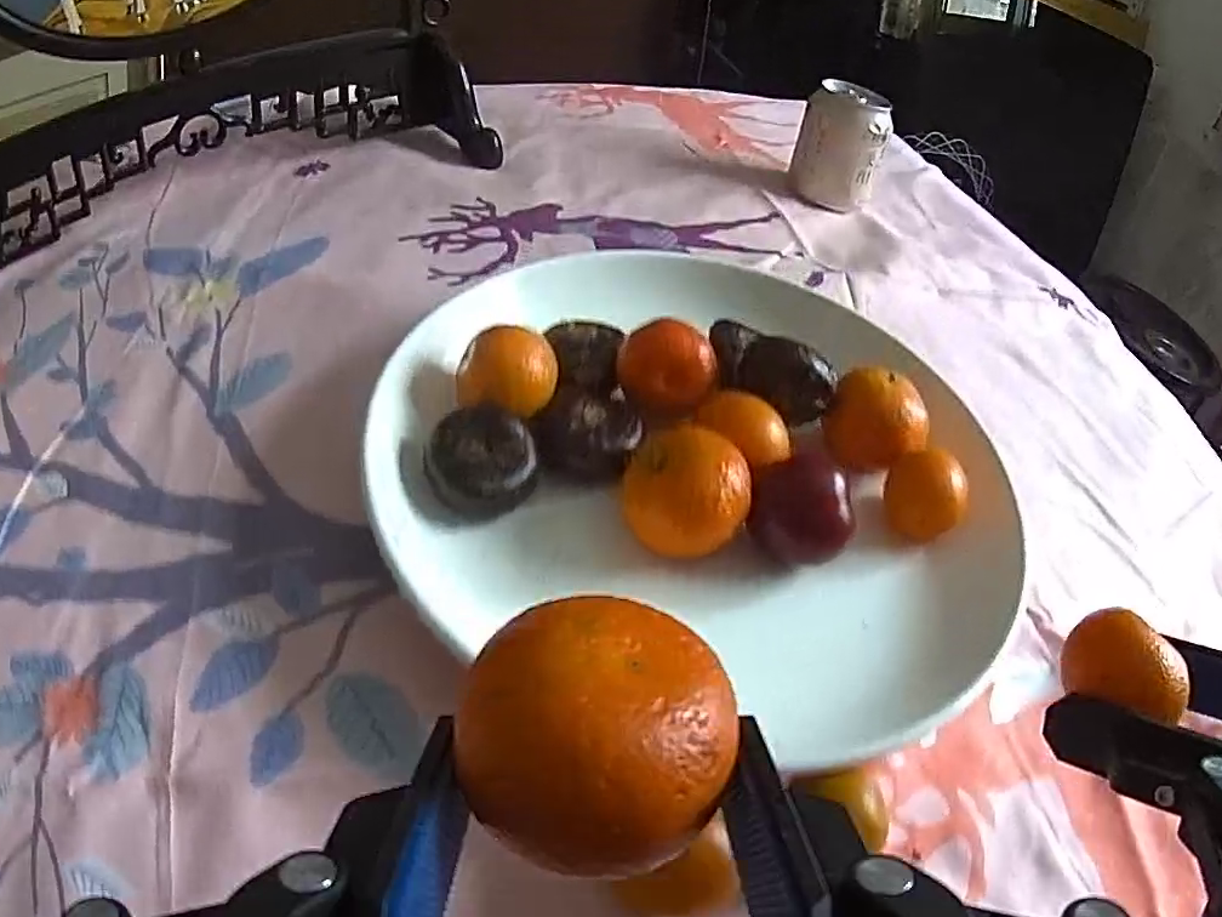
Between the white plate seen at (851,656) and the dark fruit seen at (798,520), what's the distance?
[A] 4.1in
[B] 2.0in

[B] 2.0in

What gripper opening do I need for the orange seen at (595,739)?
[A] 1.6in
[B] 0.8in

[A] 1.6in

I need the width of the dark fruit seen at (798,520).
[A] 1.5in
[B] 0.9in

[A] 1.5in

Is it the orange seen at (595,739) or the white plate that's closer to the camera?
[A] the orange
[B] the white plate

[A] the orange

